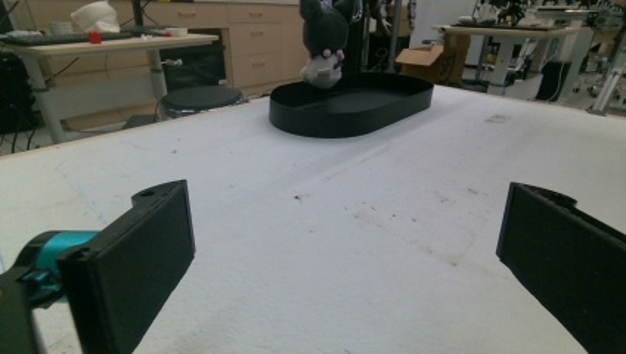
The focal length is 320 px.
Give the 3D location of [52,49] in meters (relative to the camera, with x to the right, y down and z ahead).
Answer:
(-0.892, -0.438, 1.088)

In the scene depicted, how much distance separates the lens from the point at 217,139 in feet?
1.180

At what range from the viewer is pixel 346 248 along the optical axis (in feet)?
0.660

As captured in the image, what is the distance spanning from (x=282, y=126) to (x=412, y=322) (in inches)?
10.92

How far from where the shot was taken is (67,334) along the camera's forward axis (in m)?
0.139

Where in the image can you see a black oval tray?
(347, 111)

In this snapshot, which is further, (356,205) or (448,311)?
(356,205)

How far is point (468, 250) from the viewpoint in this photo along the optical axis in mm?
201

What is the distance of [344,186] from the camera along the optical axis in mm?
271

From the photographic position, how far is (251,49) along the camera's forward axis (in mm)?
2857

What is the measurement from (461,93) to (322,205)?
18.17 inches

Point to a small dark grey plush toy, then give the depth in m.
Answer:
(322, 40), 0.417 m

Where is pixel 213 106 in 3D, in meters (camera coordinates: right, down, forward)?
(-0.366, -0.258, 1.176)

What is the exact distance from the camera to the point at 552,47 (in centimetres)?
259.6

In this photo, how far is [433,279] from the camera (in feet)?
0.587

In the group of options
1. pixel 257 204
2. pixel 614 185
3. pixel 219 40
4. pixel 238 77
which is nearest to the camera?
pixel 257 204

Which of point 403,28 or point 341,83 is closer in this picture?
point 341,83

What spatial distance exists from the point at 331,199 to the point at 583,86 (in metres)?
3.708

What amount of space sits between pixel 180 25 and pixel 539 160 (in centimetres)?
263.5
